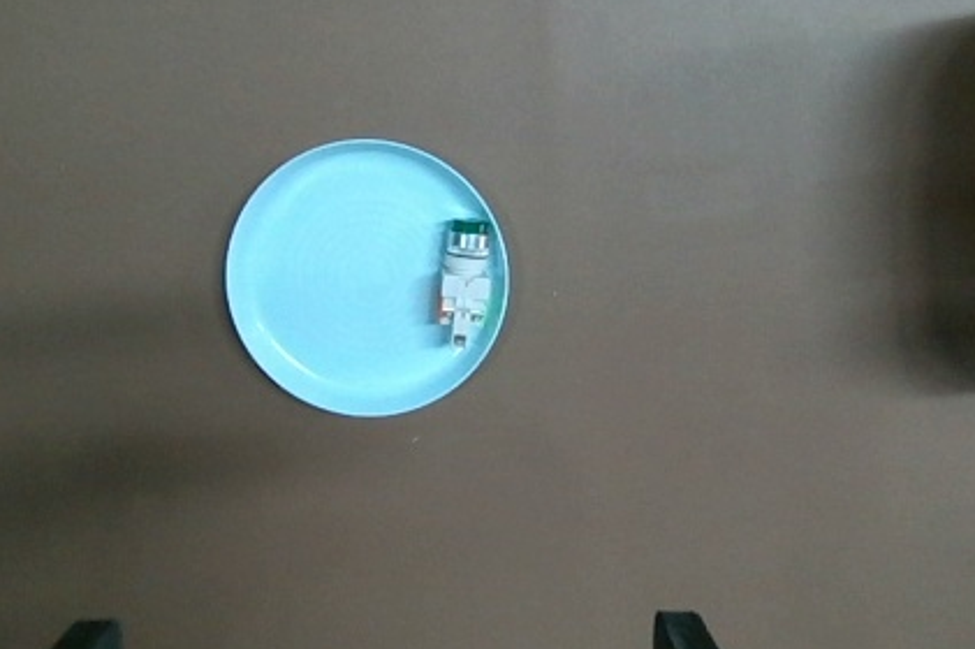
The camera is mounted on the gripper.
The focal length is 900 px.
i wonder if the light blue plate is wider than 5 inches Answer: Yes
